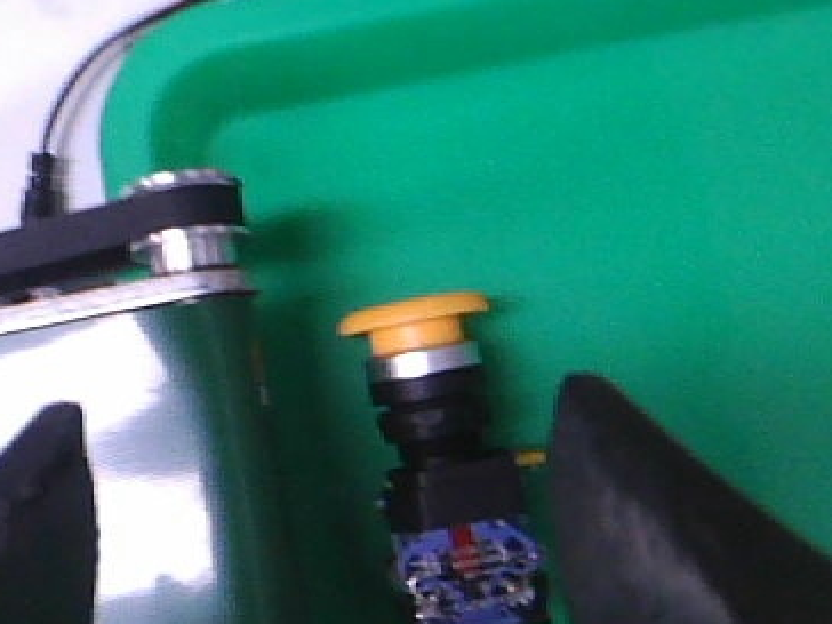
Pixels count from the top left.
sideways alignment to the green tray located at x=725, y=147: right 107 millimeters
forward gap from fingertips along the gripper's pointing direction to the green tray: 188 millimeters
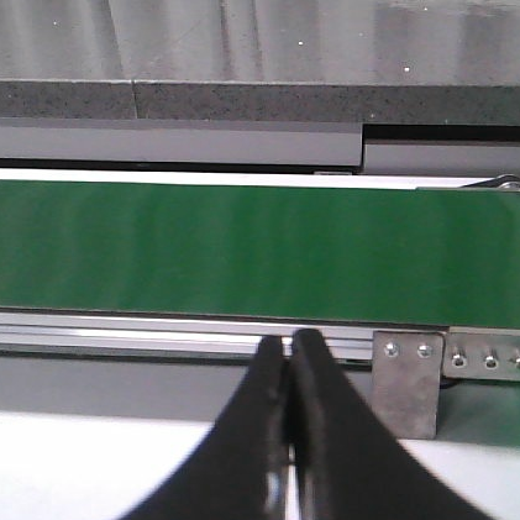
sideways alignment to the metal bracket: right 55 millimeters
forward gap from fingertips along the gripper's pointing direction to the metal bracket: 156 millimeters
